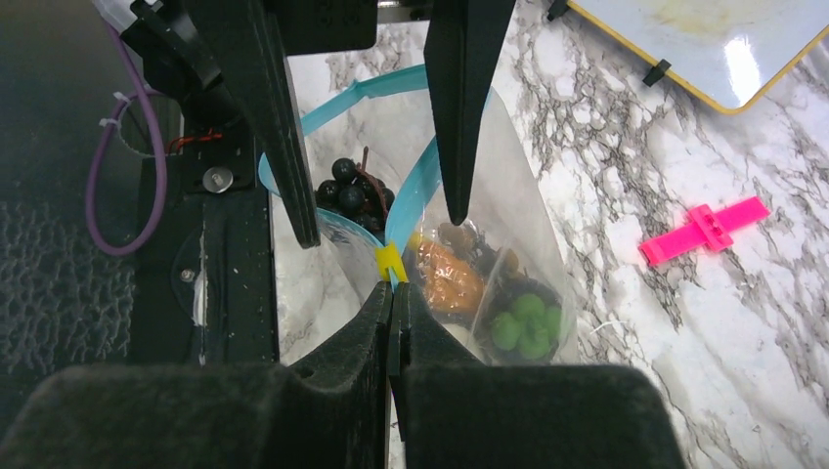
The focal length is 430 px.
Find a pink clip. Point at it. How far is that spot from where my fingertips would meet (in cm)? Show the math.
Where the fingertips would meet: pixel (398, 289), depth ≈ 14.9 cm
Pink clip: pixel (709, 227), depth ≈ 43.6 cm
Ahead = object depth - fingertip depth = 43.6 - 14.9 = 28.7 cm
Right of the fingertips ≈ 31.0 cm
Down from the fingertips ≈ -2.9 cm
Total distance = sqrt(ahead^2 + right^2 + down^2) = sqrt(28.7^2 + 31.0^2 + (-2.9)^2) = 42.3 cm
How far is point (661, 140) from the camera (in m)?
0.49
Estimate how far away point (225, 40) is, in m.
0.11
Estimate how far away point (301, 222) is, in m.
0.14
